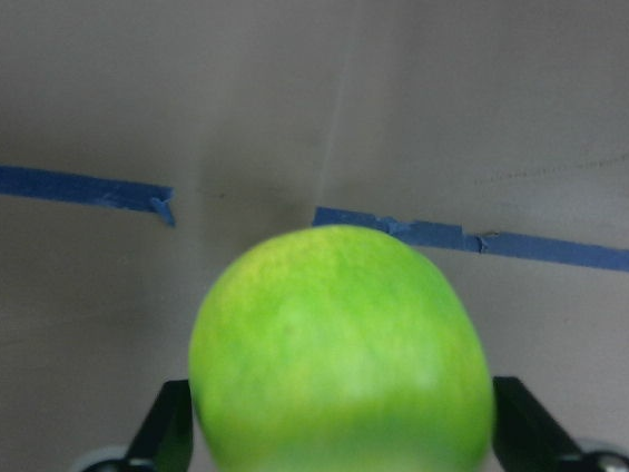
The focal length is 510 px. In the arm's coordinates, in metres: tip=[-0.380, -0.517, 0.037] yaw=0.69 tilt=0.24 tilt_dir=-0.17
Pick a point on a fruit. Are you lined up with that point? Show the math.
Fruit: pixel (337, 361)
Going straight down, the gripper lands at: (337, 391)
Gap right in the image ≈ -0.005 m
Gap up in the image ≈ 0.024 m
Image right, in the arm's axes = (cos(yaw), sin(yaw)) = (cos(0.69), sin(0.69)) = (0.771, 0.637)
Image up, in the arm's axes = (-sin(yaw), cos(yaw)) = (-0.637, 0.771)
Move = gap right * image right + gap up * image up = -0.005 * (0.771, 0.637) + 0.024 * (-0.637, 0.771) = (-0.019, 0.015) m
New position = tip + move = (-0.380, -0.517) + (-0.019, 0.015) = (-0.399, -0.502) m
Distance to move = sqrt((-0.019)^2 + 0.015^2) = 0.024 m
Lined up (within 0.02 m)? 0.024 >= 0.02, so no
